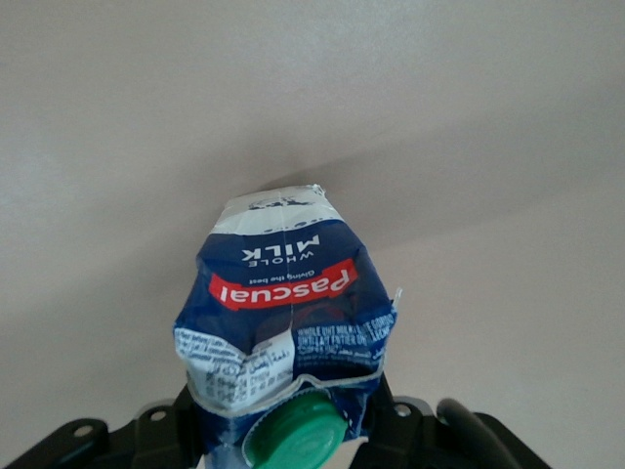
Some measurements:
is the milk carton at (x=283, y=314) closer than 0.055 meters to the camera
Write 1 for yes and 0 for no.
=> 0
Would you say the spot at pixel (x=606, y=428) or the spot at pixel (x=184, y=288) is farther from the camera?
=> The spot at pixel (x=606, y=428)
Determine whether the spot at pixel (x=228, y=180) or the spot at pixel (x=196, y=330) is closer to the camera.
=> The spot at pixel (x=196, y=330)
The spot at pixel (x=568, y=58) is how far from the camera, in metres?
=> Approx. 0.280 meters
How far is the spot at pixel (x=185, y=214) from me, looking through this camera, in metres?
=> Approx. 0.314 meters
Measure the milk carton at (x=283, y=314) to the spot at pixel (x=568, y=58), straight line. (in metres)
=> Approx. 0.301 meters
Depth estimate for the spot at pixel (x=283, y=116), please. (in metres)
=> Approx. 0.289 meters
